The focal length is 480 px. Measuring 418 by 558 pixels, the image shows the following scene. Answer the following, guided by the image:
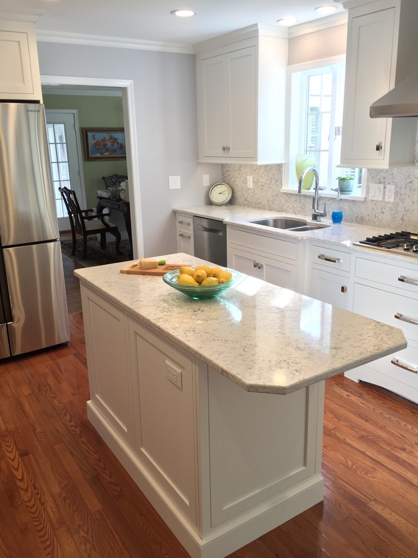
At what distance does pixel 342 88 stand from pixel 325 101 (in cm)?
18

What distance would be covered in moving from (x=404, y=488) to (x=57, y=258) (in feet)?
9.06

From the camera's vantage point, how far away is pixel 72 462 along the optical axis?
2418 millimetres

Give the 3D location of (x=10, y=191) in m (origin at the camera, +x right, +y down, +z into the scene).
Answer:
(-1.39, -0.61, 3.33)

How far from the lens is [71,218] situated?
7.21 metres

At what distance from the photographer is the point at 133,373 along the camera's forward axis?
2131 mm

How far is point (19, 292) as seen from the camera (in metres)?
3.54

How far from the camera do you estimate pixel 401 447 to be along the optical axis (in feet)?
8.10

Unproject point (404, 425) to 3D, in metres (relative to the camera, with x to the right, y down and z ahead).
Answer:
(1.09, 0.82, 2.65)

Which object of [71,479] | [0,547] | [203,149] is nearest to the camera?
[0,547]

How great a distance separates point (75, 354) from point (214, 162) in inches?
87.8

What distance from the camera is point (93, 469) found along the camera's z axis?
2.36m

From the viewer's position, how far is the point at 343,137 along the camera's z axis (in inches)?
128

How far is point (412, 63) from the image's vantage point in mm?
2887

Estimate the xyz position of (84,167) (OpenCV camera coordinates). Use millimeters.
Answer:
(-2274, -2037, 8719)

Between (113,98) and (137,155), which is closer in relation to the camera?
(137,155)

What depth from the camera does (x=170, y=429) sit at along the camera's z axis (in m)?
1.87

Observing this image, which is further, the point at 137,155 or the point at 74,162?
the point at 74,162

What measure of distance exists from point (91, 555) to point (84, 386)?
1.45m

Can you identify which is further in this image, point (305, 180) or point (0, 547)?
point (305, 180)

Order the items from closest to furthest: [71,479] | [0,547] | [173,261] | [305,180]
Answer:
[0,547]
[71,479]
[173,261]
[305,180]

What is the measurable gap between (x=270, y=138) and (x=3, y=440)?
3.02m

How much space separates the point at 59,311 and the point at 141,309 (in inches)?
80.5
